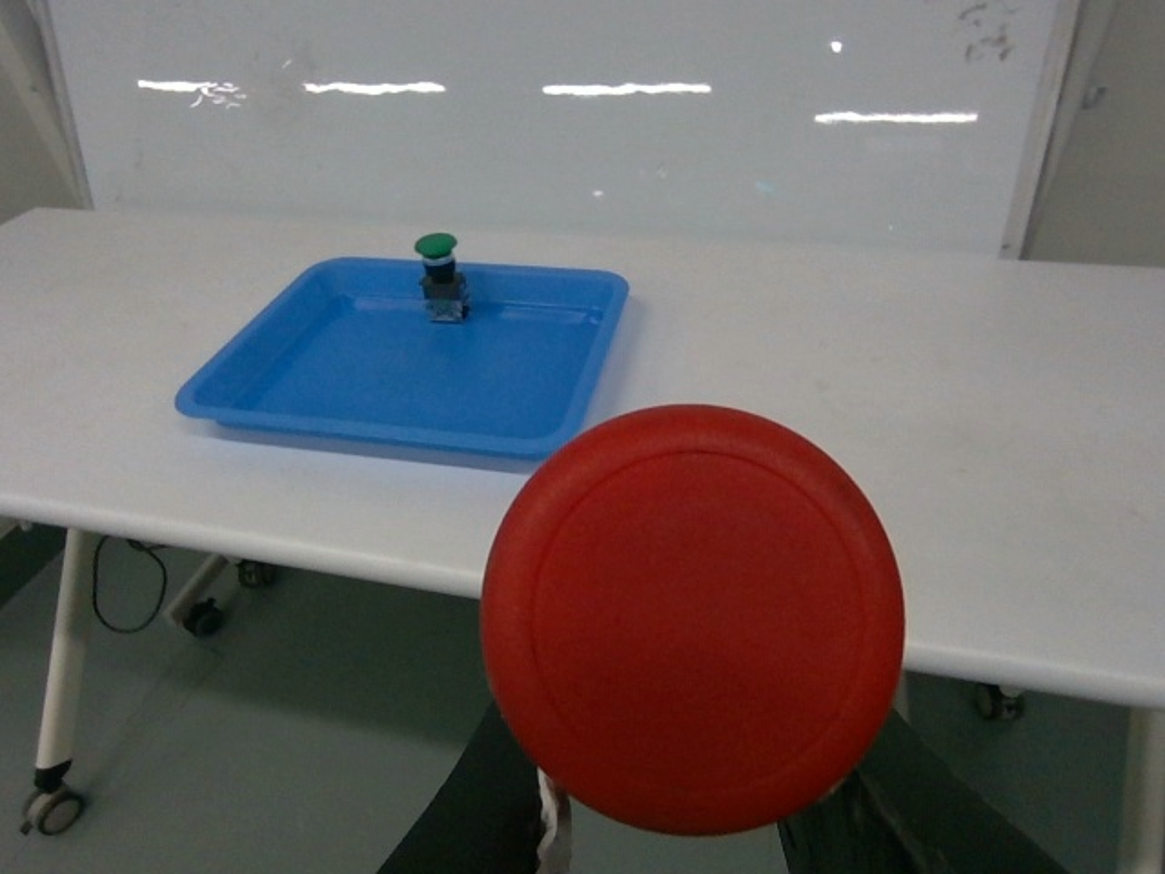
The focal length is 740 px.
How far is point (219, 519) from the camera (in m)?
0.512
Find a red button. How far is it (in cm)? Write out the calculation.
Pixel: (692, 621)
Edges: (692, 405), (692, 833)
Size in the image = 833 - 405 = 428 px
Physical size ≈ 3.8 cm
Depth = focal length × physical size / size in the image = 740 × 3.8 / 428 = 6.6 cm
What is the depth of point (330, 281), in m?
0.726
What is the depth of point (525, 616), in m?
0.064
